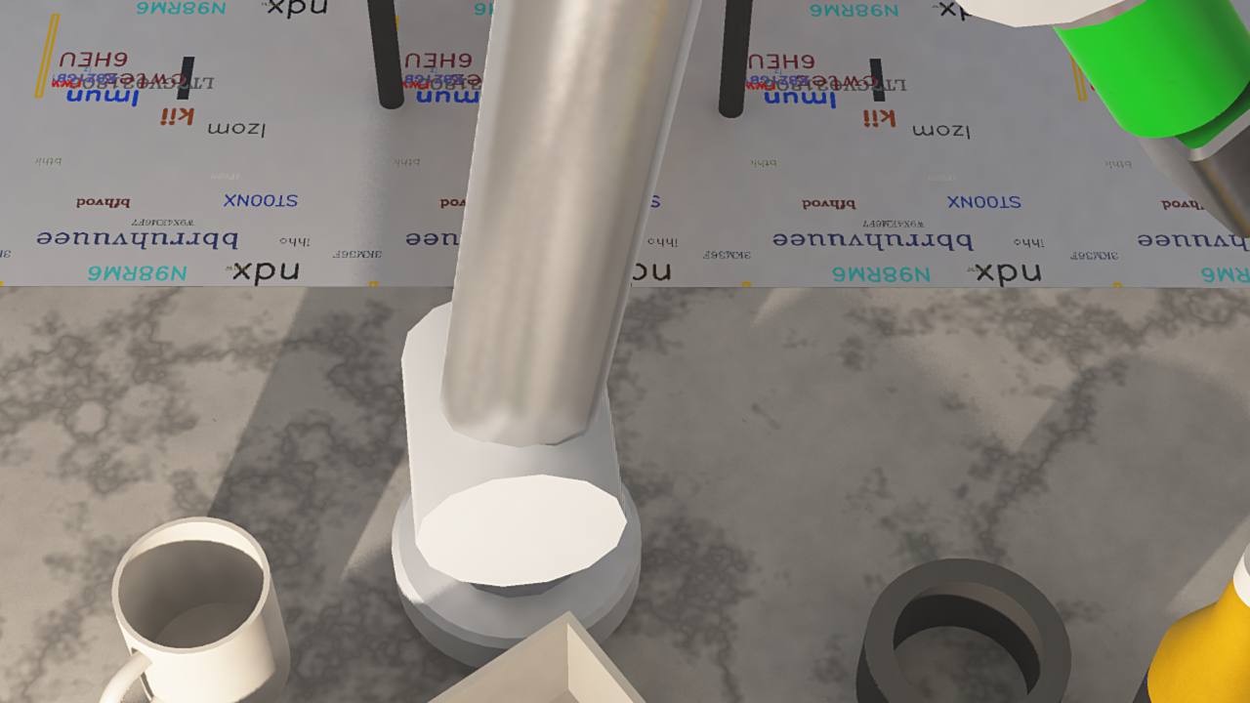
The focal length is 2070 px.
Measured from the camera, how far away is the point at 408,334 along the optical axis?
40.69 inches

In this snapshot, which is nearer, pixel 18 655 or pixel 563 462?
pixel 563 462

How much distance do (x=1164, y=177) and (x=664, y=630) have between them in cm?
134.2

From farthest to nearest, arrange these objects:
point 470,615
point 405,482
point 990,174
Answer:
point 990,174
point 405,482
point 470,615

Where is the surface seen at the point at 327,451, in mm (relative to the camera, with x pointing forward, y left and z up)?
(1169, 168, -56)

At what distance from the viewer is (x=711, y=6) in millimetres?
2417

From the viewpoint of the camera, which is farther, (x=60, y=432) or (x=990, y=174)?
(x=990, y=174)

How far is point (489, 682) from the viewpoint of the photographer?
39.84 inches

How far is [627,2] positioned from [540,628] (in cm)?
42.3

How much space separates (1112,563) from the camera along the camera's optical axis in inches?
44.58

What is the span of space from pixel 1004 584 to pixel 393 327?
38.9cm

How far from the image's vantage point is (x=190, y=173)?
2.256 meters

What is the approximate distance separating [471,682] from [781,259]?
1245 millimetres

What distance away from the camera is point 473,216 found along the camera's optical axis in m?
0.869

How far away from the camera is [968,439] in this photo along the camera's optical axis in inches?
46.42

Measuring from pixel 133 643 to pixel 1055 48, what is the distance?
1.634 m

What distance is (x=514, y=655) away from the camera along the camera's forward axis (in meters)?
1.011

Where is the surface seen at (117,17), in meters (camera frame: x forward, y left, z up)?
(2.394, 0.586, 0.386)

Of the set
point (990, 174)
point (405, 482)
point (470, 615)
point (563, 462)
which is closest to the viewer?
point (563, 462)

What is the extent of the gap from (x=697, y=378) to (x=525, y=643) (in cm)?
24.4

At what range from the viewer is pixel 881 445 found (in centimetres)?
117.6

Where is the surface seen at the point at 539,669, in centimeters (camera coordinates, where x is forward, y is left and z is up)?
(103.9, 4.3, -15.9)

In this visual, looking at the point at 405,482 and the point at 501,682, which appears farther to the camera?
the point at 405,482
